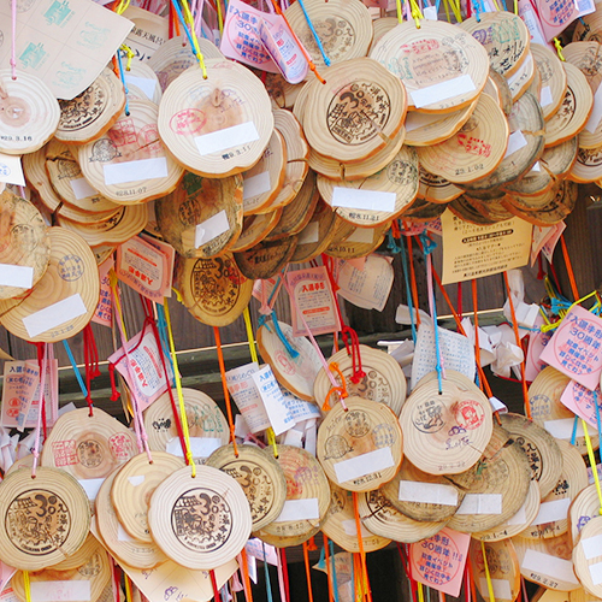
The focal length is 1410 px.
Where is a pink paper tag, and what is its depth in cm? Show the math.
Location: (582, 346)
Endpoints: (568, 376), (595, 316)
Size in pixels = sqrt((595 - 568)^2 + (376 - 316)^2) = 66 px
Actual size ≈ 6.3 cm
Depth = focal length * actual size / size in pixels = 1410 * 6.3 / 66 = 134.6 cm
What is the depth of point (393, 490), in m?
1.289
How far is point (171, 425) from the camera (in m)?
1.249
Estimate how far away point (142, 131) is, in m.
1.092
